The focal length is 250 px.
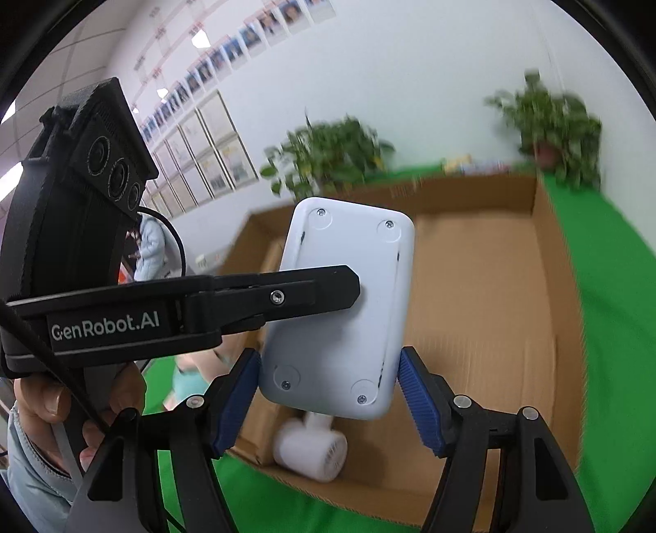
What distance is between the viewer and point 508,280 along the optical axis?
22.8 cm

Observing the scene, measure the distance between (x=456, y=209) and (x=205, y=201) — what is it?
1835mm

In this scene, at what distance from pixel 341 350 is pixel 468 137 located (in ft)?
3.423

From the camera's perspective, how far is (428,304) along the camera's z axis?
10.46 inches

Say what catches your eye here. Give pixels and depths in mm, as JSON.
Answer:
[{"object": "box", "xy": [484, 294], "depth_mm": 237}, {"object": "white hair dryer", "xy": [310, 449], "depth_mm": 197}]

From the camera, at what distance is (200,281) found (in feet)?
0.217

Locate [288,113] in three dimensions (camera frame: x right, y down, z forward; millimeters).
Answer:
(-189, -823, 1001)

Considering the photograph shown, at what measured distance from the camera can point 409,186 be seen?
27.8 centimetres

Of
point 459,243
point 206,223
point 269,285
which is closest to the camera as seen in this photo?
point 269,285

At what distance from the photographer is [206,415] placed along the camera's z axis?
7.0cm

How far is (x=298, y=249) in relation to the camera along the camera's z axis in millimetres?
118

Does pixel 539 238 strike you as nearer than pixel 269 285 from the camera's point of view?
No

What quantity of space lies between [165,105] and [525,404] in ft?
7.078

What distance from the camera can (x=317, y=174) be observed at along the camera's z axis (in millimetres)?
830

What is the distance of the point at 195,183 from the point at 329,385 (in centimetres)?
195.2

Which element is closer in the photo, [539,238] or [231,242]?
[539,238]

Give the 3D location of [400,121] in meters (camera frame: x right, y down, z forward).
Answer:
(0.298, -0.664, 0.844)

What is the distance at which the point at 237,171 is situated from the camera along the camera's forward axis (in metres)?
1.366
